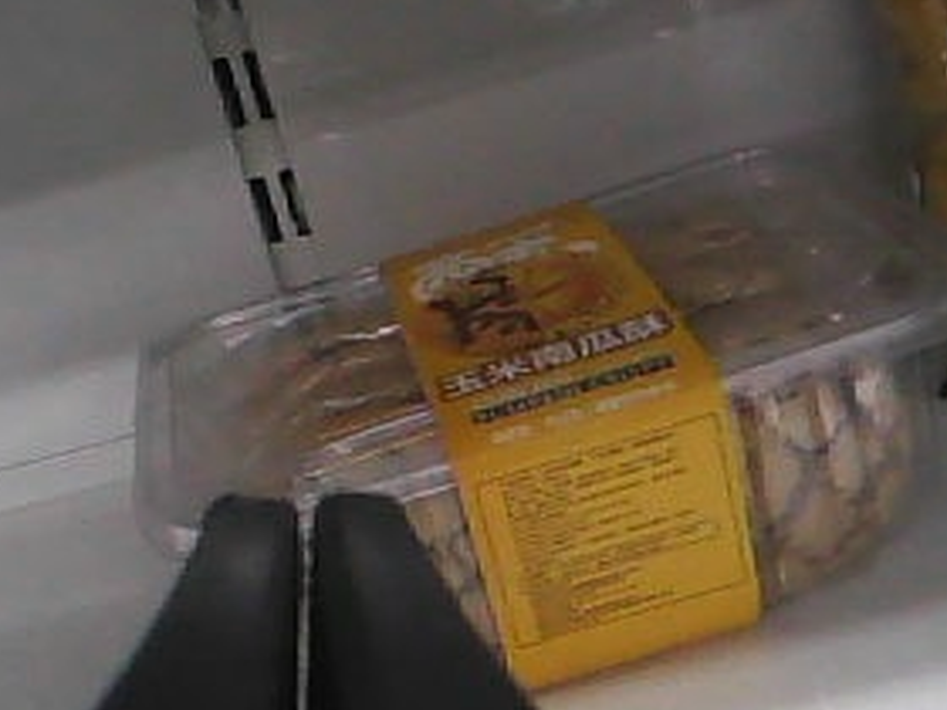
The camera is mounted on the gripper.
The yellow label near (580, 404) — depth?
436 millimeters, roughly.
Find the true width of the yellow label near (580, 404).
The yellow label near (580, 404): about 72 millimeters.
